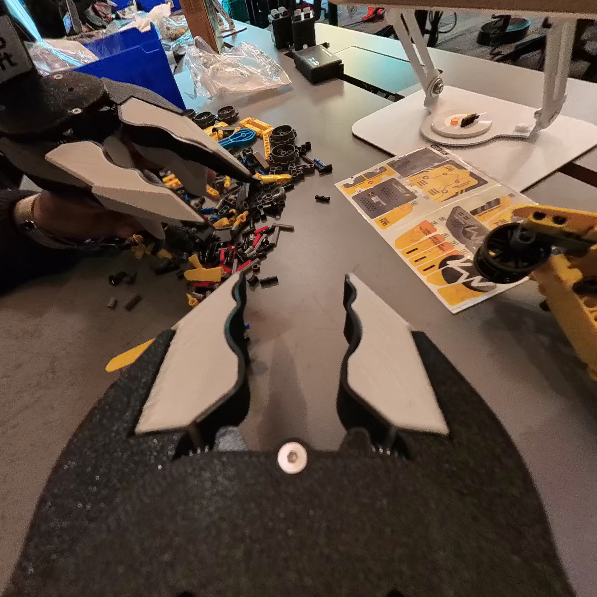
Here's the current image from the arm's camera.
How far is the point at (170, 420) away from the black box @ (318, 63)? No need to be exact.
Answer:
60 cm
What's the distance to the partly built yellow model @ (562, 268) from the camera position? No need to be exact.
Answer:
13 cm
Between the plastic bag @ (235, 67) and the point at (508, 63), which is further from where the shot was taken?
Answer:
the point at (508, 63)
